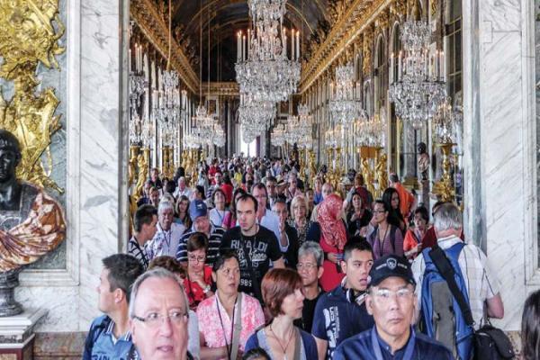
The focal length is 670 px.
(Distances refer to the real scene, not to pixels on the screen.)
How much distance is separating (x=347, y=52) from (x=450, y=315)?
888 inches

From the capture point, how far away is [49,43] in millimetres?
5191

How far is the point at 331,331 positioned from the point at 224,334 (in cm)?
67

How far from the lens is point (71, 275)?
5.20 m

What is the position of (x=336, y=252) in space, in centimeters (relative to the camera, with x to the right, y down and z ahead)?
(68, 75, 697)

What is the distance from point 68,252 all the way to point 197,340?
6.22 ft

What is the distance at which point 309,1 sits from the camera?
3556 cm

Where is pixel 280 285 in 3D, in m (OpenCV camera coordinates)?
(0.06, 0.59, 3.77)

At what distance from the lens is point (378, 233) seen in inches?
301

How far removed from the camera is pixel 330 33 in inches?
1137

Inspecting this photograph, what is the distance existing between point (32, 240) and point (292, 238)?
304cm

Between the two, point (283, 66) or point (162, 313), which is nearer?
point (162, 313)

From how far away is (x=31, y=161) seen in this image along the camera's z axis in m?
5.20

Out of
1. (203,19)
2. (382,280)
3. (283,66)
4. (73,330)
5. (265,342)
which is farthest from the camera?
(203,19)

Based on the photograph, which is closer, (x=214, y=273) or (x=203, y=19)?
(x=214, y=273)

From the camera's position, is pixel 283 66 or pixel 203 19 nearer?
pixel 283 66

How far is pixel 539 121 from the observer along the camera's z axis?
5.33 meters

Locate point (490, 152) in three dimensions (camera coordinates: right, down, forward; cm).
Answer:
(174, -22, 530)

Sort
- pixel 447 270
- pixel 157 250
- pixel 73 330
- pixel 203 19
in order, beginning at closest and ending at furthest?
1. pixel 447 270
2. pixel 73 330
3. pixel 157 250
4. pixel 203 19

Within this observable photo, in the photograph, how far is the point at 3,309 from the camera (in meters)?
4.80

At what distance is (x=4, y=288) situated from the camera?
4828 mm

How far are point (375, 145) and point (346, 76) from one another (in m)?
2.34

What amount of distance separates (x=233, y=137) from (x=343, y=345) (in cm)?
5366
